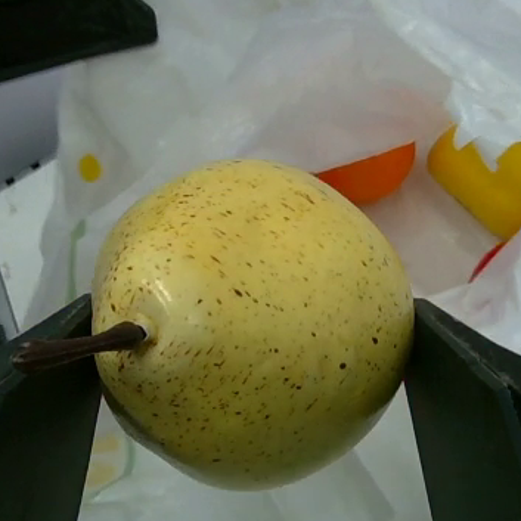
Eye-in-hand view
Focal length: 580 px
> Suppose I flip the picture like a mirror. Where does the long yellow fruit at (499, 185) land relative to the orange fruit at (371, 171): left or right? Format: JSON
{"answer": "left"}
> To slide the orange fruit at (371, 171) horizontally in the image until it touches the long yellow fruit at (499, 185), which way does the orange fruit at (371, 171) move, right or left? Format: JSON
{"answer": "right"}
> Suppose a person claims the long yellow fruit at (499, 185) is farther from the lens than the speckled yellow pear at (253, 321). Is that person wrong or right? Format: JSON
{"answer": "right"}
